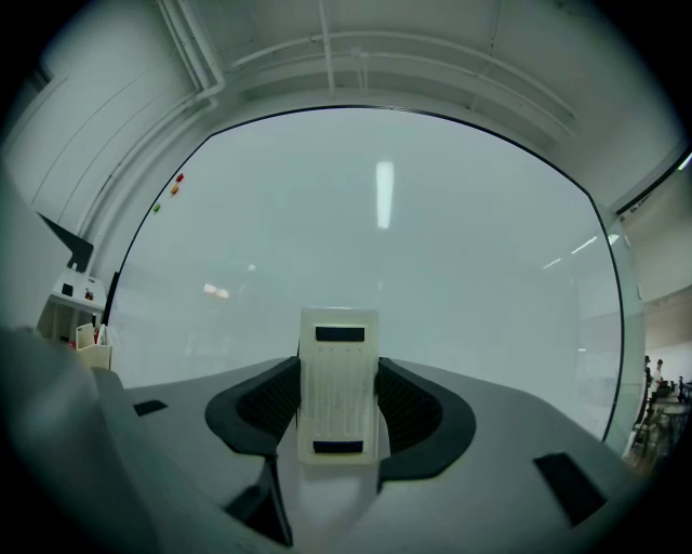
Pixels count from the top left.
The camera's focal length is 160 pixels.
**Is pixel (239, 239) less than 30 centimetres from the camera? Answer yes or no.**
Yes.

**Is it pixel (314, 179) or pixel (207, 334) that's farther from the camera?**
Pixel (314, 179).

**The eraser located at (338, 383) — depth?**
9.0 centimetres.

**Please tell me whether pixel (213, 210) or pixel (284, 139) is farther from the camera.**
Pixel (284, 139).

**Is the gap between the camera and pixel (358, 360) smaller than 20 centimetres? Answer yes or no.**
Yes.

